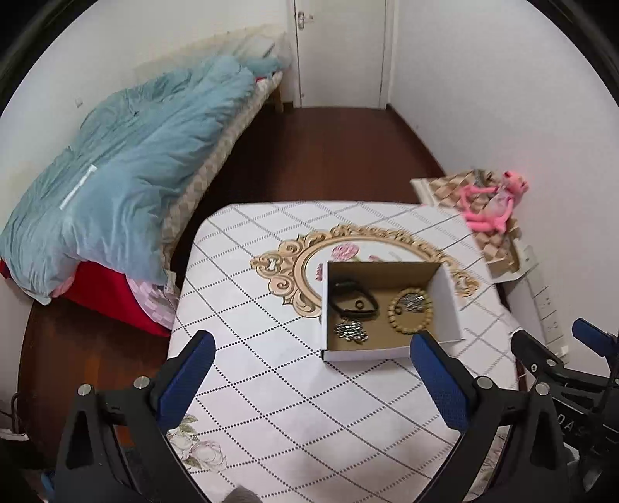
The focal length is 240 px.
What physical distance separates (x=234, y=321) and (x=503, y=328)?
462 millimetres

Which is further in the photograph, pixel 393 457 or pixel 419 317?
pixel 419 317

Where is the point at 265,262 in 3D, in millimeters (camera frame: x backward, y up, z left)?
(-408, 0, 79)

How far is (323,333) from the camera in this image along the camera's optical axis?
0.857 feet

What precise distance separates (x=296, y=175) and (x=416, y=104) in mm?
1121

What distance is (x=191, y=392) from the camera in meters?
0.080

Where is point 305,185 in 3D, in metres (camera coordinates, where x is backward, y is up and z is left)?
(-1.250, 0.421, 0.030)

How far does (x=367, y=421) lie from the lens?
10.11 inches

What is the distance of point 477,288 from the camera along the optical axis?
35.8 cm

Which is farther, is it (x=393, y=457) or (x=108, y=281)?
(x=108, y=281)

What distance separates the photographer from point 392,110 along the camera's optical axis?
1865 mm

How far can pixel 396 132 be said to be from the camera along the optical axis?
5.501 feet

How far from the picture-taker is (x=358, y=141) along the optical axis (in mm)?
1549

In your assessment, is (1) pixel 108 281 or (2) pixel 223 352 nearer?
(2) pixel 223 352

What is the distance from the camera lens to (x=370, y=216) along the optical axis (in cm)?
46.5

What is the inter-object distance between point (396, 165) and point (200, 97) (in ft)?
3.891

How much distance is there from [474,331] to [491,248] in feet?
1.818
